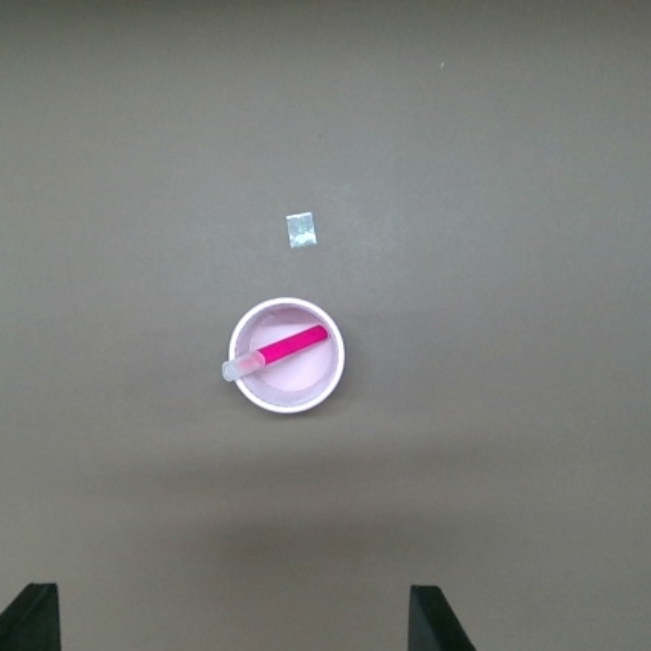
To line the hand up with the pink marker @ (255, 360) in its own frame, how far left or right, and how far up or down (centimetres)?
Move 0.7 centimetres left and 4.4 centimetres up.
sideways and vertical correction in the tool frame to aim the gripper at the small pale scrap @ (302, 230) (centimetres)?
Shift 3.5 centimetres right and 15.9 centimetres up.
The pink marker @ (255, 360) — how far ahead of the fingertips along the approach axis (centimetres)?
About 34.7 centimetres along the axis.
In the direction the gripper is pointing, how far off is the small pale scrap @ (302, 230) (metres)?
Estimated 0.387 metres.
